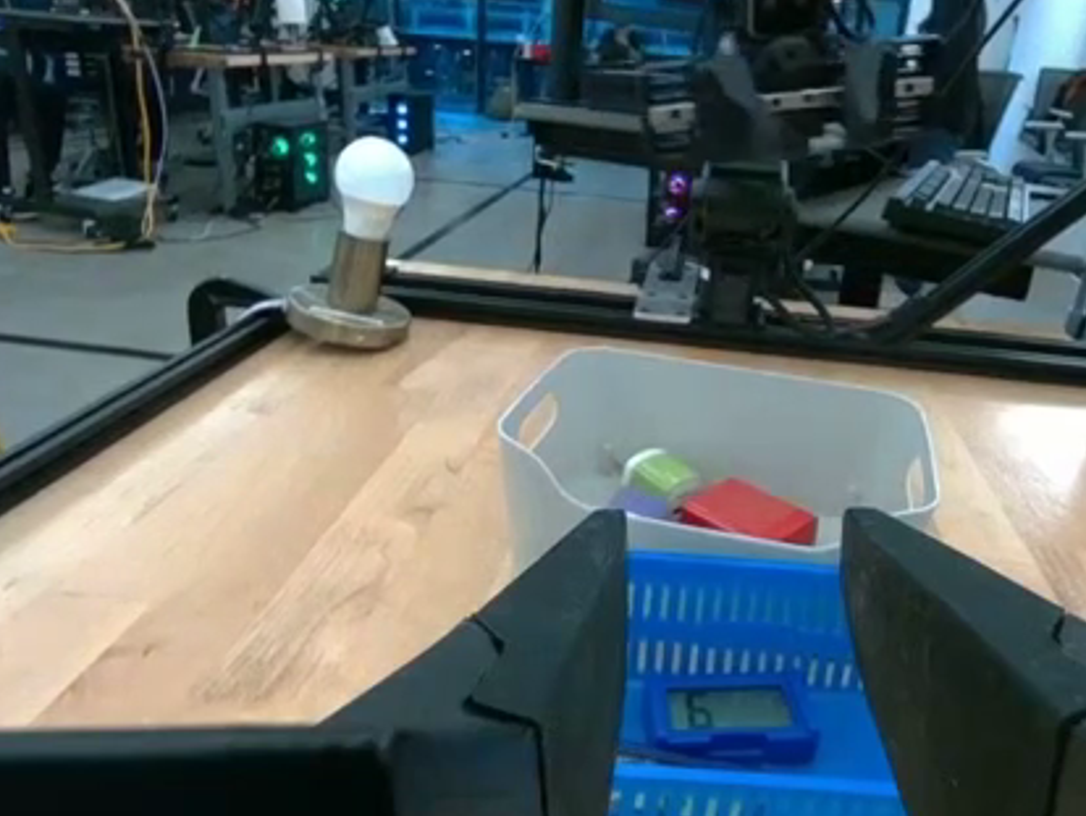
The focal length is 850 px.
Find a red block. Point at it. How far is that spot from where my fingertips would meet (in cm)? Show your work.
Where the fingertips would meet: pixel (731, 538), depth ≈ 11.0 cm
Red block: pixel (735, 510), depth ≈ 42.7 cm
Forward = object depth - fingertip depth = 42.7 - 11.0 = 31.7 cm
Right of the fingertips ≈ 3.2 cm
Down from the fingertips ≈ 4.1 cm
Distance = √(forward² + right² + down²) = √(31.7² + 3.2² + 4.1²) = 32.1 cm
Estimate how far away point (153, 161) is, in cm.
411.7
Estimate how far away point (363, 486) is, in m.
0.479
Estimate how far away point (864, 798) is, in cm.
24.0
